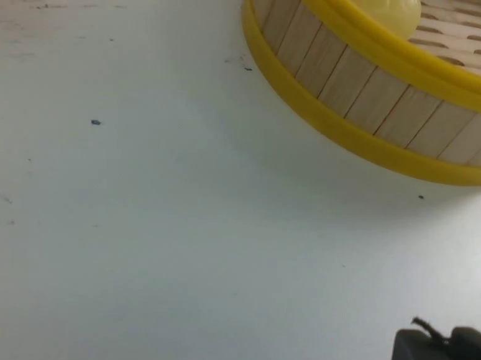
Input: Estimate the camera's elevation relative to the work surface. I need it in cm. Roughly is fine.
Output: approx. 20 centimetres
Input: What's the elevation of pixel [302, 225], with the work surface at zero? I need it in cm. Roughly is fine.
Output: approx. 0 centimetres
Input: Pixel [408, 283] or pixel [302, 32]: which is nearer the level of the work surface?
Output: pixel [408, 283]
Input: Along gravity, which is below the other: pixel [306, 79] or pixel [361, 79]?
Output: pixel [306, 79]
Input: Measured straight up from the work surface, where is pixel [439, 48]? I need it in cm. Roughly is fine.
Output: approx. 3 centimetres
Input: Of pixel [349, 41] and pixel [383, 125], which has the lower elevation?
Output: pixel [383, 125]
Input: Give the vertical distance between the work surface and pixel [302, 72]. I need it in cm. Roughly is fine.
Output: approx. 2 centimetres
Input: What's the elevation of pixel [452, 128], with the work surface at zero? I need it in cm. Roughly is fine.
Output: approx. 4 centimetres
